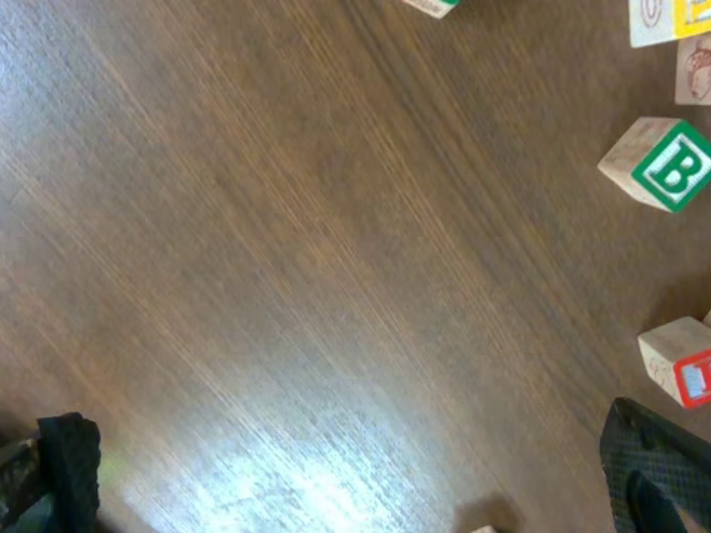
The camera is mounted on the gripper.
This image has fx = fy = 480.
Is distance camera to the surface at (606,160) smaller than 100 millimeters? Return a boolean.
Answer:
False
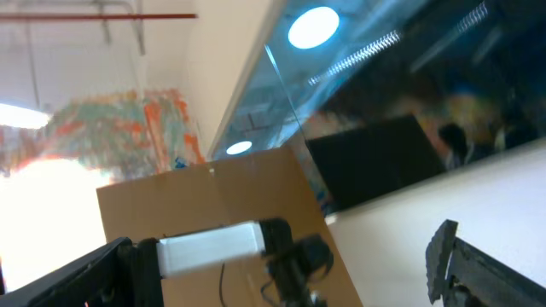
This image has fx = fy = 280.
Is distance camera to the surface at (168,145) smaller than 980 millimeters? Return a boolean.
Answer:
False
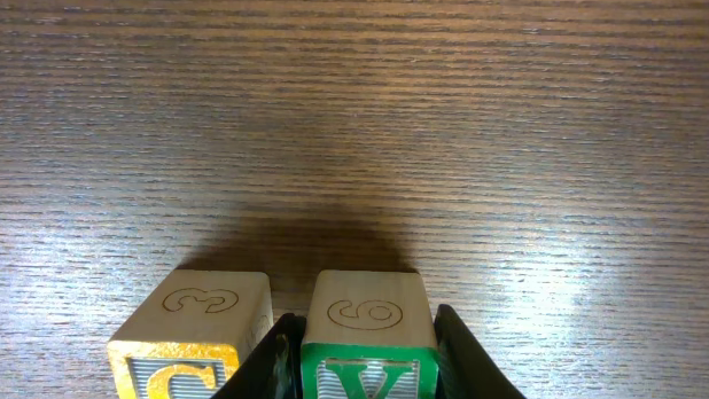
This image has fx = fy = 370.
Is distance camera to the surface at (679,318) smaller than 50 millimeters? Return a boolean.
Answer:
False
